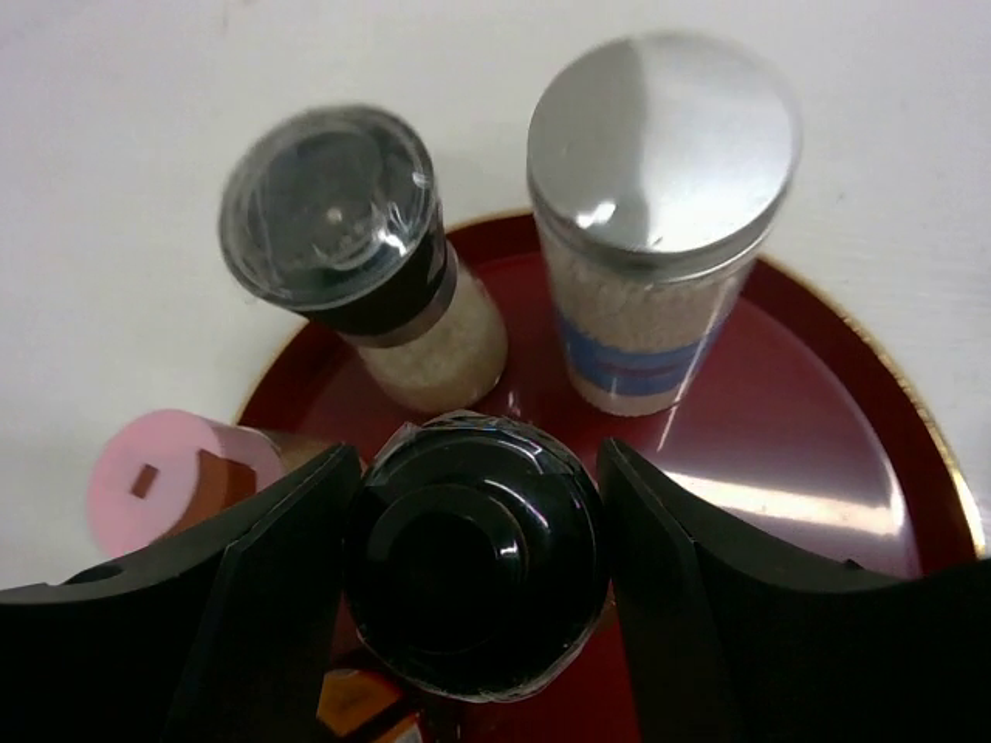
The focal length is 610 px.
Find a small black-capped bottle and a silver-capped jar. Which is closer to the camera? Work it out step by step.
Small black-capped bottle: at (476, 571), depth ≈ 10.2 cm
Silver-capped jar: at (666, 138), depth ≈ 12.9 cm
Compare the depths: 10.2 < 12.9
Closer: small black-capped bottle
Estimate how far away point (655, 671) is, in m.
0.097
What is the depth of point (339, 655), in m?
0.240
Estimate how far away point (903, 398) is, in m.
0.228
